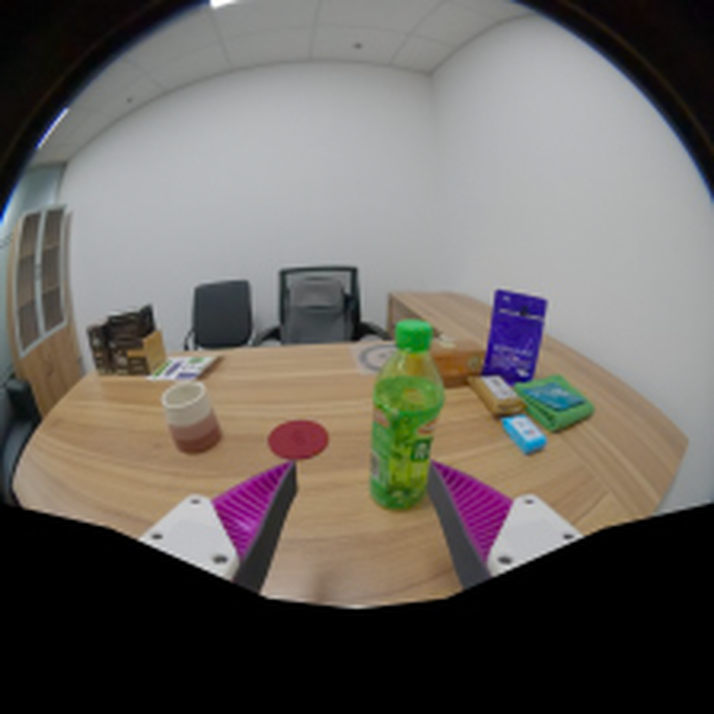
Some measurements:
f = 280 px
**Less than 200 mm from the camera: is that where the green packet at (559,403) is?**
No.

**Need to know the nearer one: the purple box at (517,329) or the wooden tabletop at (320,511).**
wooden tabletop

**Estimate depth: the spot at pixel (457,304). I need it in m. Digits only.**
1.283

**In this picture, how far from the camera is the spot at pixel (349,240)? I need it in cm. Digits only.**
161.2

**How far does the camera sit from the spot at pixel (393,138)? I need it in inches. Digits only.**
54.9

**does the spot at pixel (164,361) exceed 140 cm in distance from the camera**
No.

